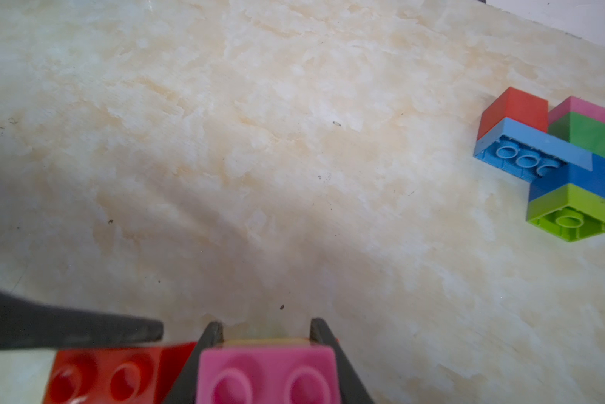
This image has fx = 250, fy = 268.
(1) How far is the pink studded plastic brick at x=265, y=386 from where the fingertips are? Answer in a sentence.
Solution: The Euclidean distance from the gripper fingertips to the pink studded plastic brick at x=265, y=386 is 4.1 cm.
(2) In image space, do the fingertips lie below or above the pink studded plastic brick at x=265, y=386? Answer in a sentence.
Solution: In the image, the fingertips are above the pink studded plastic brick at x=265, y=386.
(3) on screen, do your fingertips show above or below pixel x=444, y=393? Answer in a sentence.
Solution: The fingertips appear above pixel x=444, y=393 in the image.
